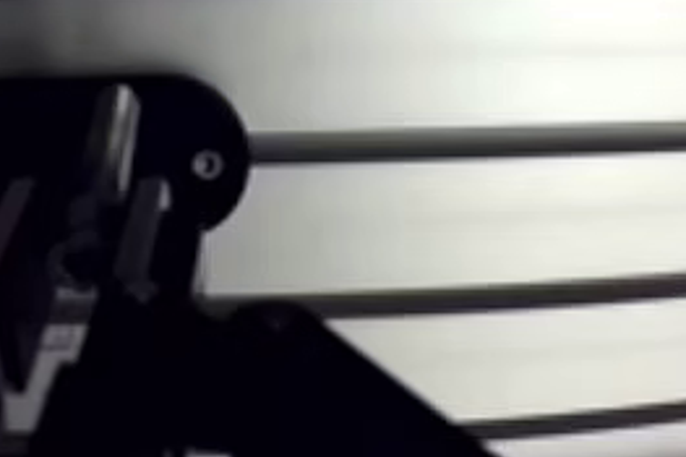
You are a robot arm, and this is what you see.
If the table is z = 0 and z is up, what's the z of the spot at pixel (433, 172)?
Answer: Around 0.000 m.
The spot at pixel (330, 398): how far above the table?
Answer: Around 0.161 m.
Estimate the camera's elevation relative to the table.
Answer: Around 0.258 m.
